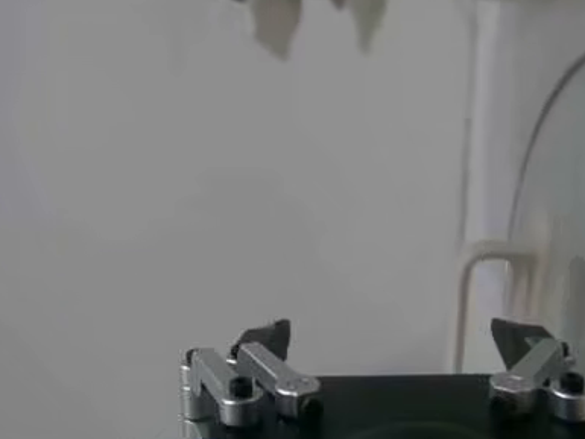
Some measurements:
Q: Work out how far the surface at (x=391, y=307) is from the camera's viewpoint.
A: 651 mm
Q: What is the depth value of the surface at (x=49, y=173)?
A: 724 mm
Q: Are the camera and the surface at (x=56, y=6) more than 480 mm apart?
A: yes
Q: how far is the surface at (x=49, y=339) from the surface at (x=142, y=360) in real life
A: 134 mm
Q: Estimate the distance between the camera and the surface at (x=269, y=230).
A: 674 mm
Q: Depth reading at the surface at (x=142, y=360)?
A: 723 mm
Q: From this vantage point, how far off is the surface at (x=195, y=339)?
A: 706 mm
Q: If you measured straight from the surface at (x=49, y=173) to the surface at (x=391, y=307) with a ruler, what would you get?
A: 495 mm
